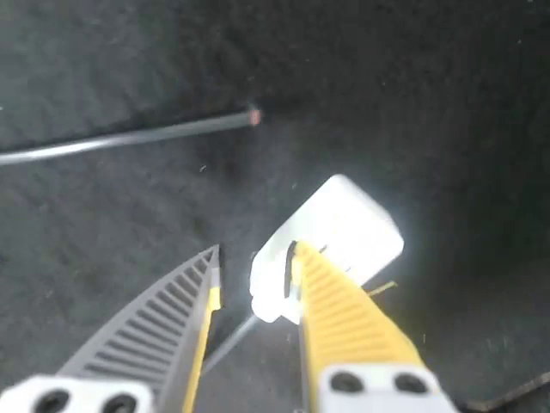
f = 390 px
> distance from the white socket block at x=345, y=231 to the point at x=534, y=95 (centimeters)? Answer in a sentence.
The direct distance between the white socket block at x=345, y=231 and the point at x=534, y=95 works out to 7.8 cm.
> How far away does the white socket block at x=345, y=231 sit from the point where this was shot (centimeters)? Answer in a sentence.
Looking through the camera, the white socket block at x=345, y=231 is about 13.9 cm away.
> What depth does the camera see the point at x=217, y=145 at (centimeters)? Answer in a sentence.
The depth of the point at x=217, y=145 is 13.7 cm.
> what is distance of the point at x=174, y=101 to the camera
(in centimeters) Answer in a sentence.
The distance between the lens and the point at x=174, y=101 is 13.1 cm.
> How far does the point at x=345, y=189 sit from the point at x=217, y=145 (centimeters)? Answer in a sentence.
Taking depth into account, the point at x=217, y=145 and the point at x=345, y=189 are 4.8 cm apart.
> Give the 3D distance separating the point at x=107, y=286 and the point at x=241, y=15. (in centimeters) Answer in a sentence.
Measured in 3D, the distance from the point at x=107, y=286 to the point at x=241, y=15 is 11.4 cm.
